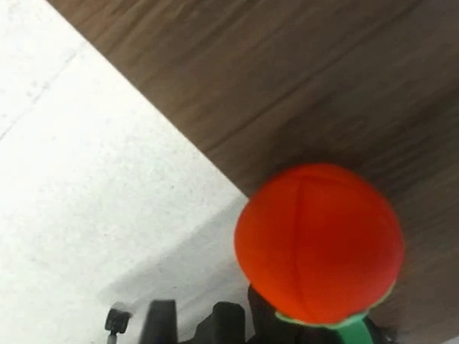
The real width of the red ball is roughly 0.052 m.
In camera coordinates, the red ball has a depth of 0.170 m.
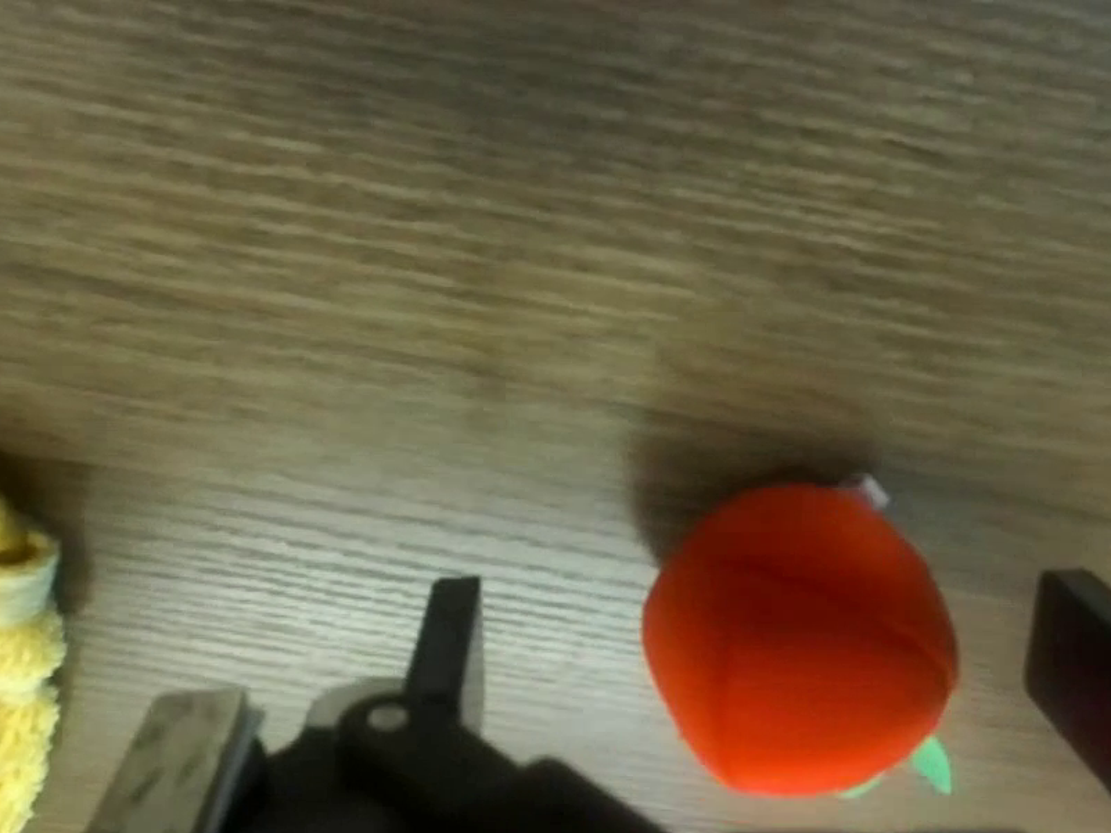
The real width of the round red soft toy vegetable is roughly 0.048 m.
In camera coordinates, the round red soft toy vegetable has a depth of 0.148 m.
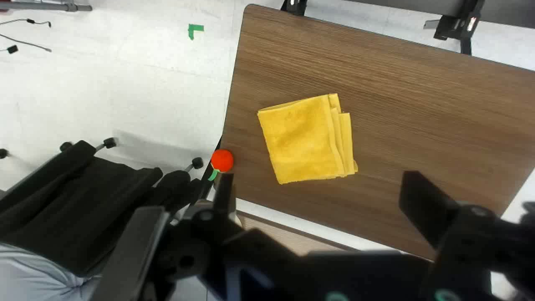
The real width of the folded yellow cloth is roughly 0.191 m.
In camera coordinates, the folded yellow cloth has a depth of 0.669 m.
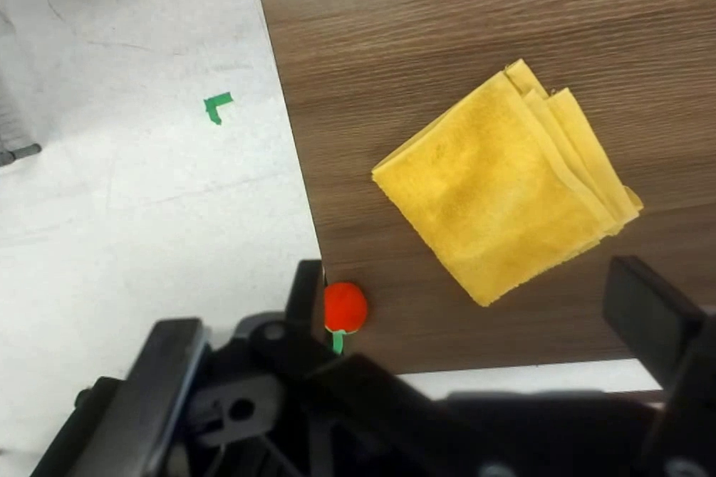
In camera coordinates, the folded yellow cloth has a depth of 0.495 m.
